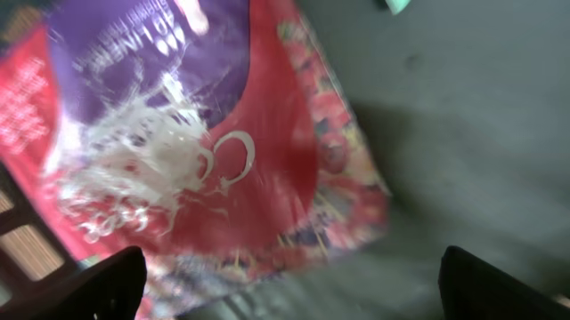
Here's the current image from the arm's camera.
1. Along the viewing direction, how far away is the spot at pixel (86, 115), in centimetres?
9.6
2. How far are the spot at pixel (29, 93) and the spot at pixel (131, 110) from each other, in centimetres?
3.9
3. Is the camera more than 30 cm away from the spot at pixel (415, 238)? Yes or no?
No.
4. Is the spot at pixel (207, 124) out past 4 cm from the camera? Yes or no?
Yes.
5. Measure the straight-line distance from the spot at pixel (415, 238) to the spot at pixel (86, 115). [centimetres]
14.8
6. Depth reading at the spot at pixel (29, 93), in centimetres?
9.9
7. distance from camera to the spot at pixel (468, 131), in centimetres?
12.6
